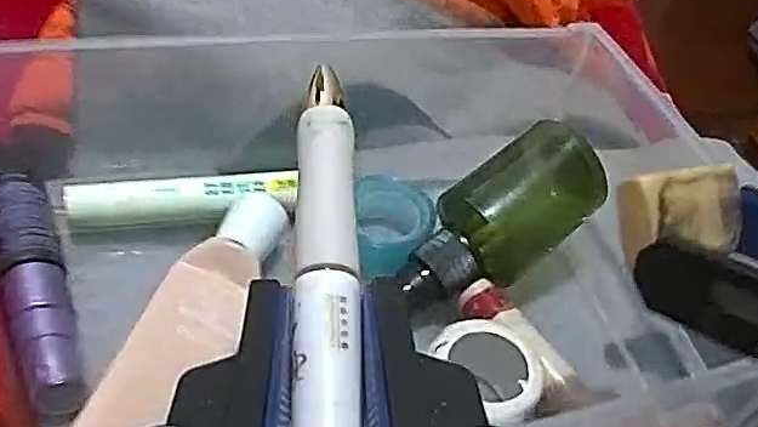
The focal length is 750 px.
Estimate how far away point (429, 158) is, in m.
0.308
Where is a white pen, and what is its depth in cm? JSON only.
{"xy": [326, 396], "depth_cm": 10.1}
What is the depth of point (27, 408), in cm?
18.3
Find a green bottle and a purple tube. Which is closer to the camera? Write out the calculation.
Green bottle: pixel (542, 182), depth ≈ 25.7 cm
Purple tube: pixel (23, 243), depth ≈ 22.5 cm
Compare the depths: 22.5 < 25.7
Closer: purple tube
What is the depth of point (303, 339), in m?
0.110
